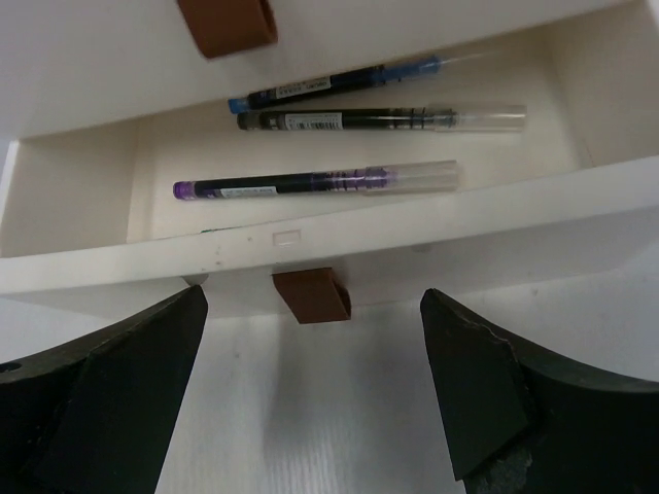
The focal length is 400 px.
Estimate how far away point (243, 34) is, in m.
0.106
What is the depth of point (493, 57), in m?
0.199
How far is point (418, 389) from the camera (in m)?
0.169
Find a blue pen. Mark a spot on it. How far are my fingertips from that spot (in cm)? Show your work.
Where the fingertips would meet: pixel (312, 298), depth ≈ 14.9 cm
Blue pen: pixel (376, 76), depth ≈ 20.4 cm
Ahead = object depth − fingertip depth = 20.4 − 14.9 = 5.5 cm
Right of the fingertips ≈ 3.0 cm
Down from the fingertips ≈ -10.6 cm
Straight-line distance = √(ahead² + right² + down²) = √(5.5² + 3.0² + (-10.6)²) = 12.3 cm
